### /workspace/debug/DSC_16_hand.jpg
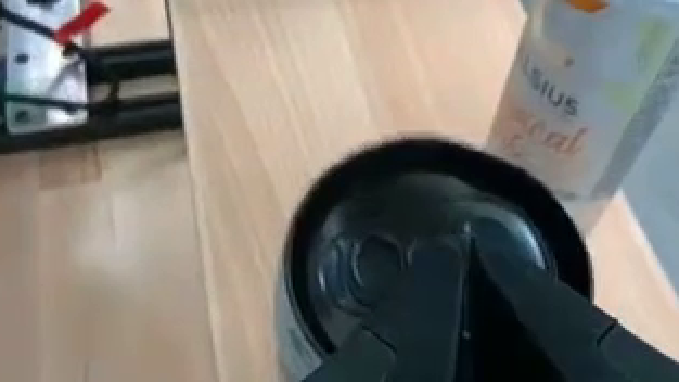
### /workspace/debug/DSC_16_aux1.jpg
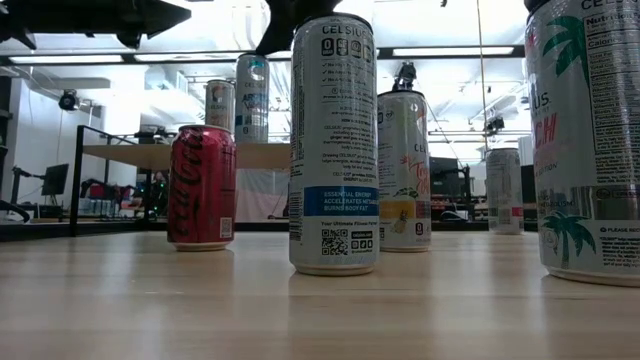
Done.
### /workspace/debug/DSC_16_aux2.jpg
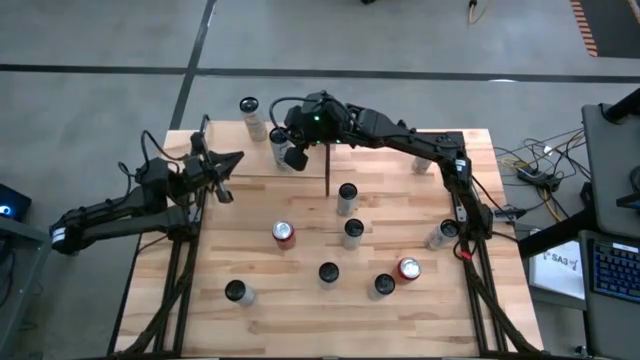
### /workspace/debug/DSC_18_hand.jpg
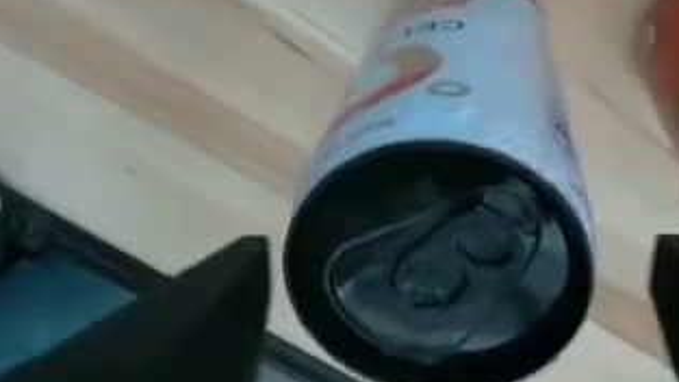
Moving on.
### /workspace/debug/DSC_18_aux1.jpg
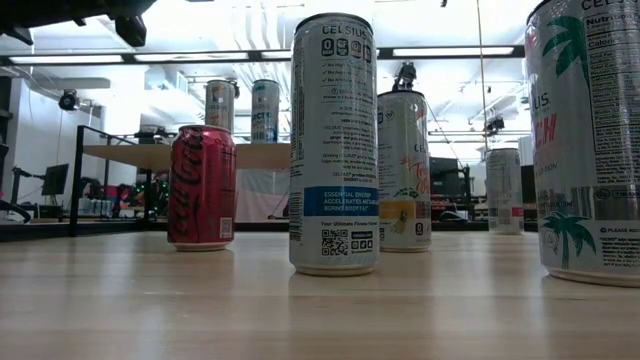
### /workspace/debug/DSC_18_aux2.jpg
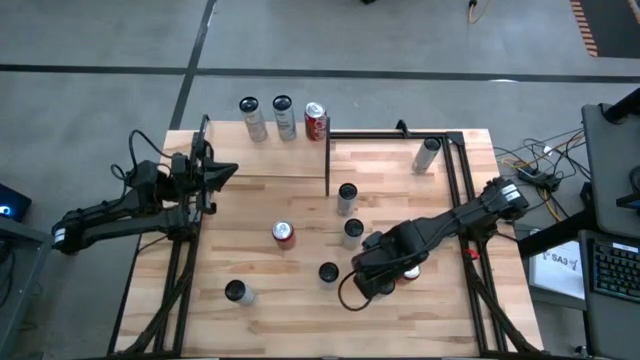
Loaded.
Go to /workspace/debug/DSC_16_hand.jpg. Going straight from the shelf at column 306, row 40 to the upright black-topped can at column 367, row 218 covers 26.2 cm.
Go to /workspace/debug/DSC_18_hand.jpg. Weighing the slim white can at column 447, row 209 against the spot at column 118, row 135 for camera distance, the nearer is the slim white can at column 447, row 209.
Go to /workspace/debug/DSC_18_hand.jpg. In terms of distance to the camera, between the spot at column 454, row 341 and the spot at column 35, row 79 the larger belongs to the spot at column 35, row 79.
